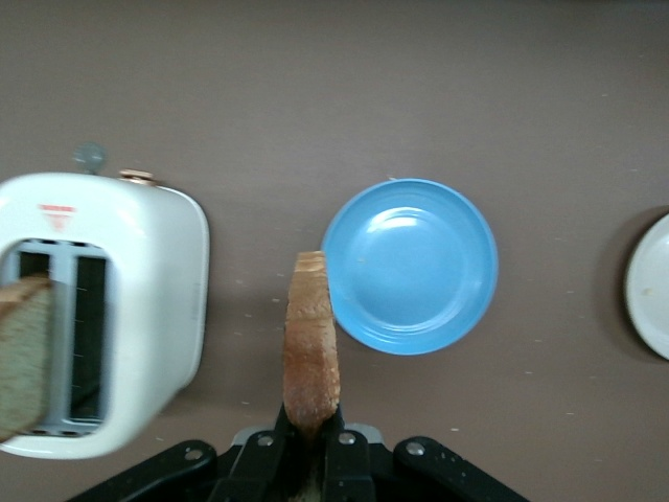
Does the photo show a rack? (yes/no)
no
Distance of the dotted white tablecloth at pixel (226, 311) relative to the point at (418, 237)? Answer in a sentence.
This image doesn't seem to have a dotted white tablecloth in it.
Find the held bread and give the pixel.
(312, 357)
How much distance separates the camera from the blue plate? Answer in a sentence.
It's 47.2 centimetres away.
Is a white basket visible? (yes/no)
no
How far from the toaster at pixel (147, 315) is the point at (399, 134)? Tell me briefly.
Around 32.6 centimetres, point to point.
